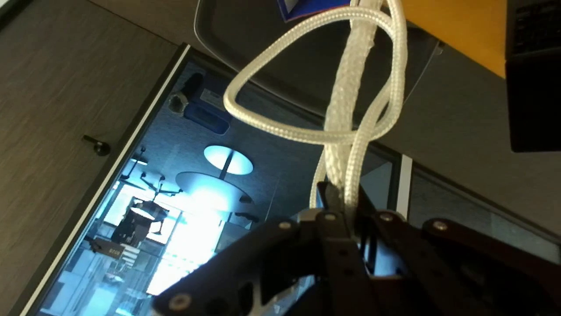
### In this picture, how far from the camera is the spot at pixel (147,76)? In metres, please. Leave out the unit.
2.191

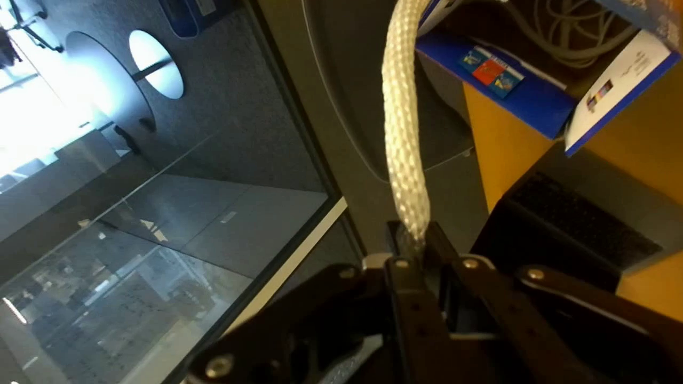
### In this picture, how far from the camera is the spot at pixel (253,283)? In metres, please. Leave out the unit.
2.608

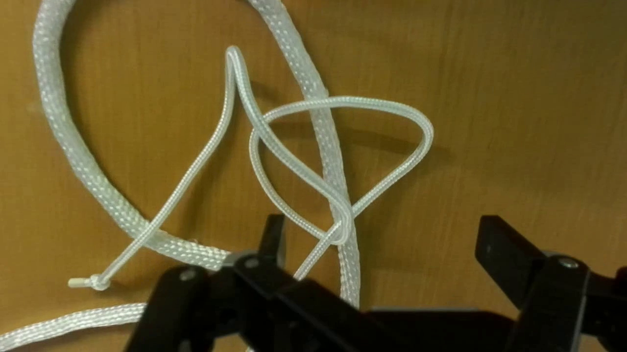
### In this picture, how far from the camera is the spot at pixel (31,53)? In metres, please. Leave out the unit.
0.229

